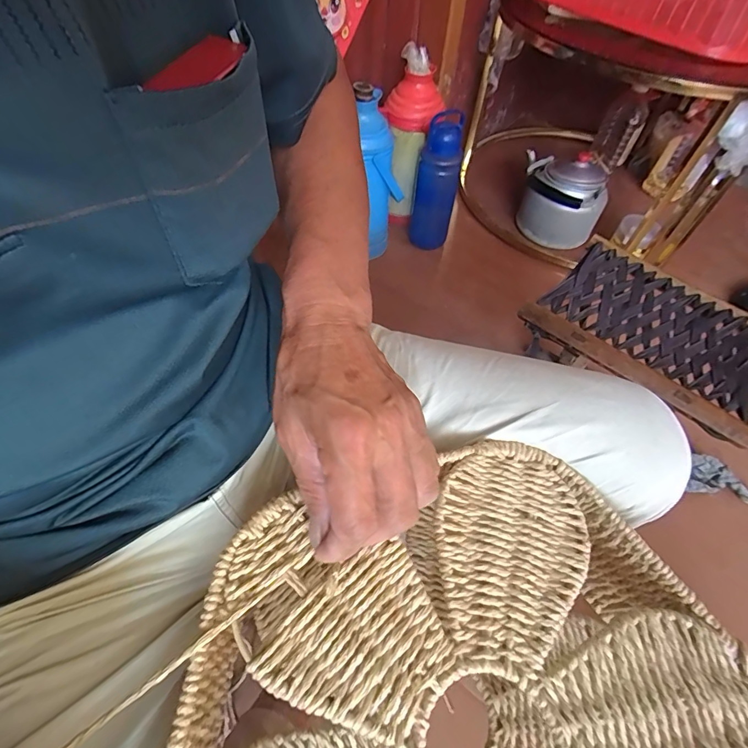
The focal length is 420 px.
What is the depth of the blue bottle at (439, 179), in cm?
106.4
